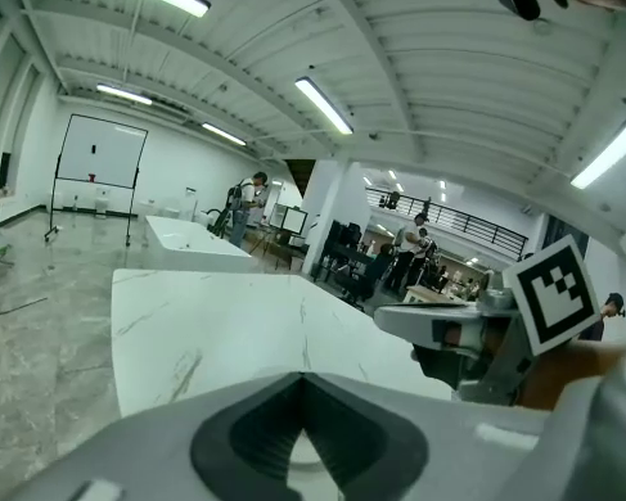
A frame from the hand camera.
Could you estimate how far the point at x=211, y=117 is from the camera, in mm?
The depth is 3526 mm.
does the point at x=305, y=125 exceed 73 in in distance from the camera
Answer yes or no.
Yes.
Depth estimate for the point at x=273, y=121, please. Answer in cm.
Depth: 377.6 cm.
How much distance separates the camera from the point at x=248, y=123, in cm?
Close to 408.3 cm.
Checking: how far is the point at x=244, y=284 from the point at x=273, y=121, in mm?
Somewhere around 4340 mm.
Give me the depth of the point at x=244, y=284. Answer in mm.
About 598 mm.
